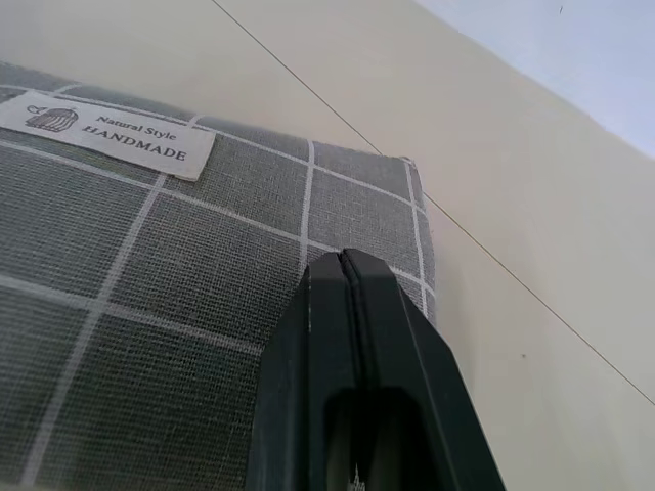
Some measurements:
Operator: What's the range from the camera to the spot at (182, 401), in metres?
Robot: Approximately 0.076 meters.
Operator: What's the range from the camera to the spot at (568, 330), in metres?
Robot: Approximately 0.205 meters.
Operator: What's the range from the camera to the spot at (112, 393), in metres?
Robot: Approximately 0.072 meters.
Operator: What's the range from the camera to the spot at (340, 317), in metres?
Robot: Approximately 0.065 meters.
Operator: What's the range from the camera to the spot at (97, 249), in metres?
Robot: Approximately 0.085 meters.
